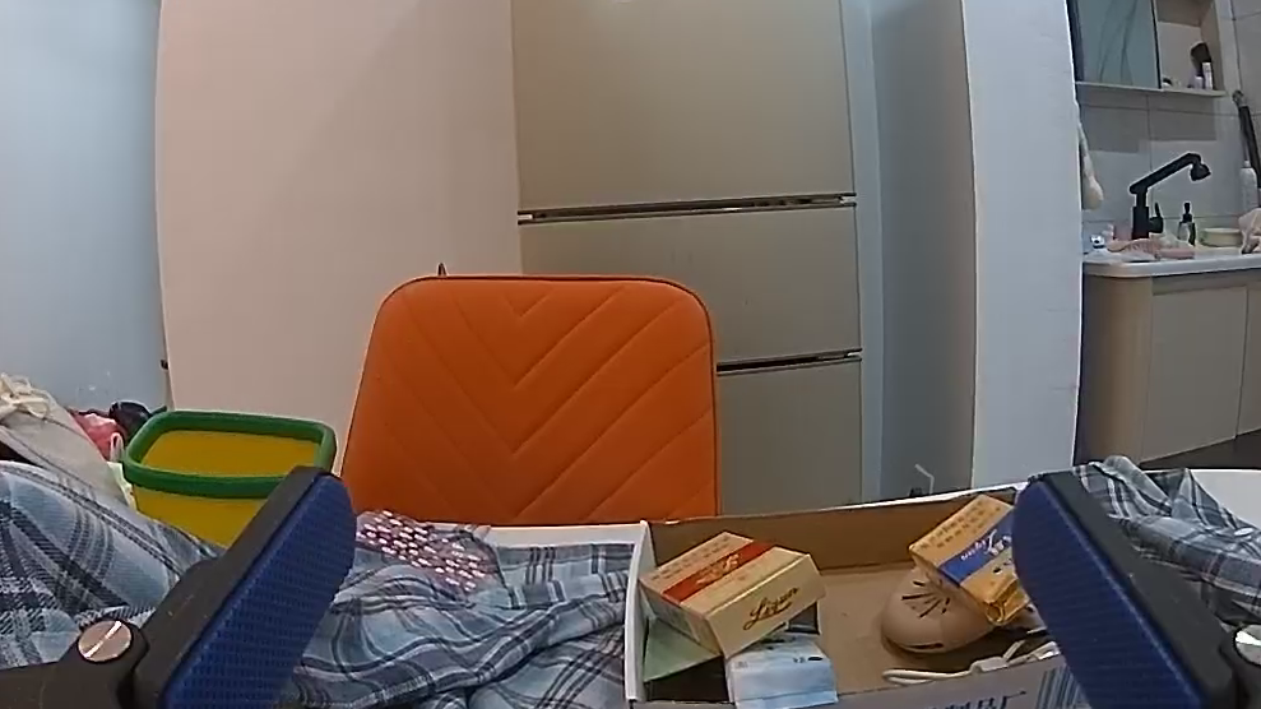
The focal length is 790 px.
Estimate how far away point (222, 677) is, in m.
0.067
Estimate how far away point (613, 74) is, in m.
1.144
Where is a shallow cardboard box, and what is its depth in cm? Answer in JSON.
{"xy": [854, 543], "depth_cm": 44.5}
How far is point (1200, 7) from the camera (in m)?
1.792
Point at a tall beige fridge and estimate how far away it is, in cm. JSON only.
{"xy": [677, 14], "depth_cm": 115.3}
